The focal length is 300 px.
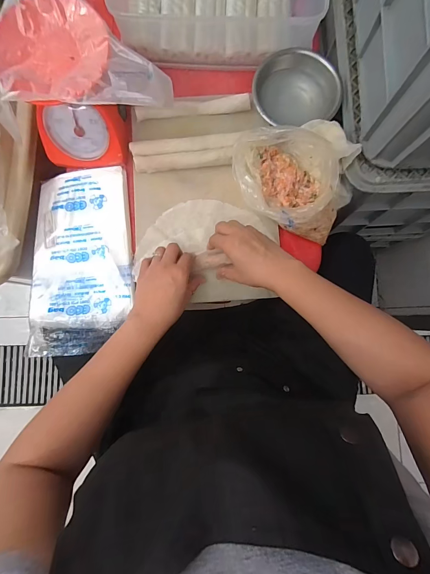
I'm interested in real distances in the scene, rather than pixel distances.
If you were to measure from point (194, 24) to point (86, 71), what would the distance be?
0.280 metres

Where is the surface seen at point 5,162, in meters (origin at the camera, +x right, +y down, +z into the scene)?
(-0.375, -0.223, 0.542)

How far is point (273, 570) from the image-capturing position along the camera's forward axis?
178 millimetres

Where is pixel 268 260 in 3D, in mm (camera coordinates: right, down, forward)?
(78, -39, 438)

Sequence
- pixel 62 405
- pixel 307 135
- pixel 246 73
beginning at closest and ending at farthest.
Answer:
pixel 62 405 < pixel 307 135 < pixel 246 73

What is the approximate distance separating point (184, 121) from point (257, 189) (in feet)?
0.713

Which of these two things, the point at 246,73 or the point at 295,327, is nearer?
the point at 295,327

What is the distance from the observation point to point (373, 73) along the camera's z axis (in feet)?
1.582

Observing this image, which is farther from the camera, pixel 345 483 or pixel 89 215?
pixel 89 215

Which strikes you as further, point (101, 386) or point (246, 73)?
point (246, 73)

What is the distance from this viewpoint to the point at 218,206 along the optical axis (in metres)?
0.556

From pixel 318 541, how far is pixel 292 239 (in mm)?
456

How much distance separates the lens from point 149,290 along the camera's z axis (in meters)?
0.447

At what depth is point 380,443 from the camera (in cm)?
24.3

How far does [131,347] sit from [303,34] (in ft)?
2.046

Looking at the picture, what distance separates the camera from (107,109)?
50.4cm

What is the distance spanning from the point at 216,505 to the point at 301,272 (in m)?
0.303

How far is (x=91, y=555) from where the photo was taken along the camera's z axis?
0.193 metres

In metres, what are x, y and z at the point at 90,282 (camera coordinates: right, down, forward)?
(-0.220, -0.008, 0.533)

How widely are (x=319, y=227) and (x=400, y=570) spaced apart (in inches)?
17.74

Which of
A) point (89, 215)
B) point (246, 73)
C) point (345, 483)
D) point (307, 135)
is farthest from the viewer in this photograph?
point (246, 73)

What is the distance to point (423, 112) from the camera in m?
0.397

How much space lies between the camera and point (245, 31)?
1.899ft
